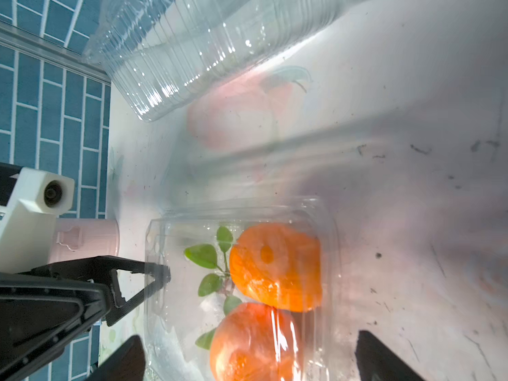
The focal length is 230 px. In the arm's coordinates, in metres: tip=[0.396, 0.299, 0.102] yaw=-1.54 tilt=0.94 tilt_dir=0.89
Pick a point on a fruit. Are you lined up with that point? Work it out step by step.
Fruit: pixel (273, 254)
Going straight down, the gripper lands at: (339, 301)
Error right in the picture ≈ -0.021 m
Error up in the picture ≈ 0.030 m
Picture right, in the arm's axes = (cos(yaw), sin(yaw)) = (cos(-1.54), sin(-1.54)) = (0.031, -1.000)
Picture up, in the arm's axes = (-sin(yaw), cos(yaw)) = (1.000, 0.031)
Move = error right * picture right + error up * picture up = -0.021 * (0.031, -1.000) + 0.030 * (1.000, 0.031) = (0.029, 0.022) m
Goal = tip + move = (0.396, 0.299) + (0.029, 0.022) = (0.425, 0.321) m
Distance to move = sqrt(0.029^2 + 0.022^2) = 0.036 m
Lined up (within 0.02 m)? 0.036 >= 0.02, so no
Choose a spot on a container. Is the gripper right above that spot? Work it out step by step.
Container: pixel (237, 339)
Going straight down, the gripper lands at: (339, 301)
Error right in the picture ≈ -0.044 m
Error up in the picture ≈ -0.022 m
Picture right, in the arm's axes = (cos(yaw), sin(yaw)) = (cos(-1.54), sin(-1.54)) = (0.031, -1.000)
Picture up, in the arm's axes = (-sin(yaw), cos(yaw)) = (1.000, 0.031)
Move = error right * picture right + error up * picture up = -0.044 * (0.031, -1.000) + (-0.022) * (1.000, 0.031) = (-0.023, 0.043) m
Goal = tip + move = (0.396, 0.299) + (-0.023, 0.043) = (0.373, 0.342) m
Distance to move = sqrt((-0.023)^2 + 0.043^2) = 0.049 m
Lined up (within 0.02 m)? 0.049 >= 0.02, so no
